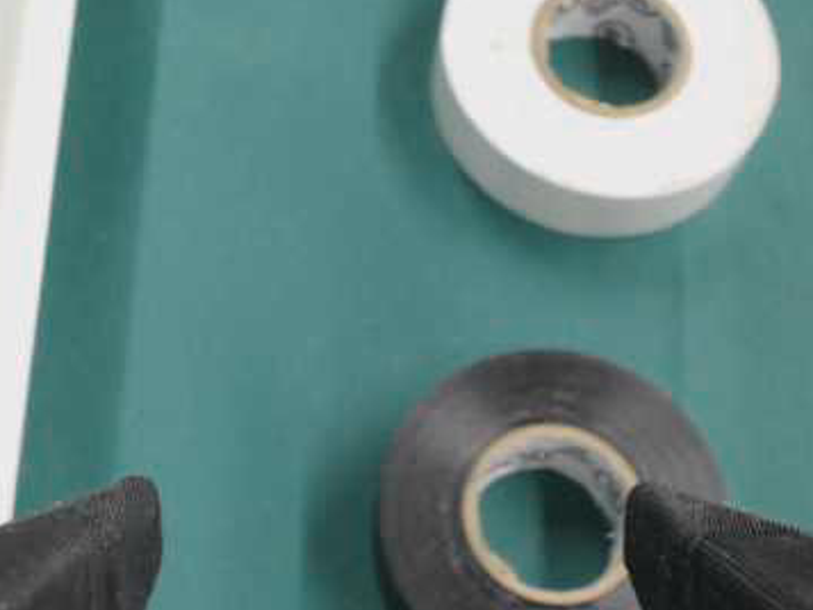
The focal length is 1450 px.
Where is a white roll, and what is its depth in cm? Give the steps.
Position in the image: (586, 167)
Edge pixels: (433, 77), (777, 77)
Apparent span = 777 - 433 = 344 px
True span: about 7.6 cm
Depth = focal length * true span / apparent span = 1450 * 7.6 / 344 = 32.0 cm
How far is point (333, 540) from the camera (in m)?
0.29
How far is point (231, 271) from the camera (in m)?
0.31
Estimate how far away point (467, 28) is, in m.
0.32
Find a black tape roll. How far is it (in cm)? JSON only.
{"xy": [579, 417], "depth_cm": 28.9}
